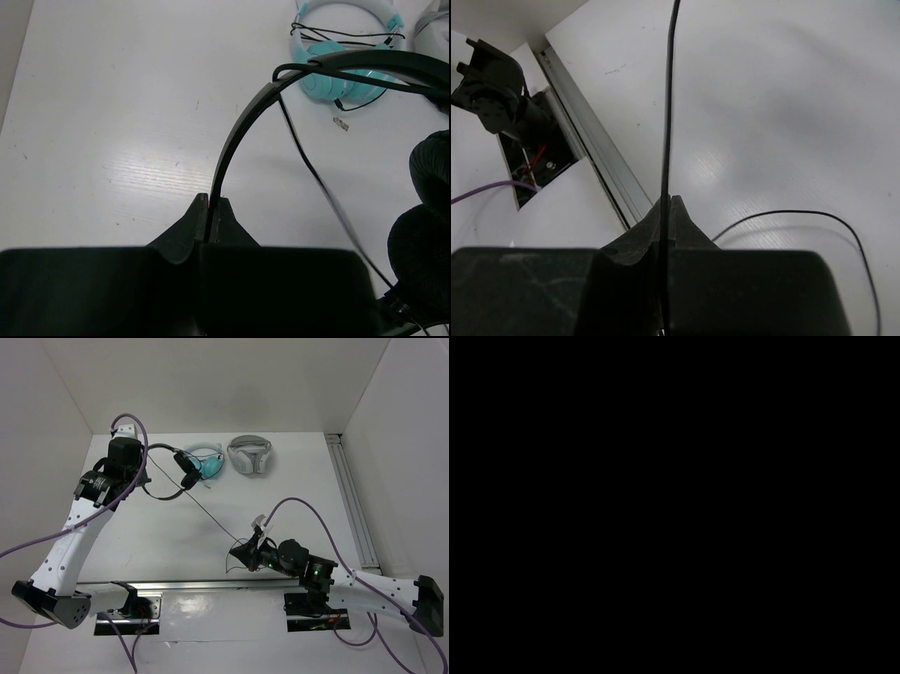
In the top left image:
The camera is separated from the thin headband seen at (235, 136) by 11.8 cm.
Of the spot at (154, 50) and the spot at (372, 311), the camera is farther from the spot at (154, 50).
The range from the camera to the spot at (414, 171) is 15.4 cm.
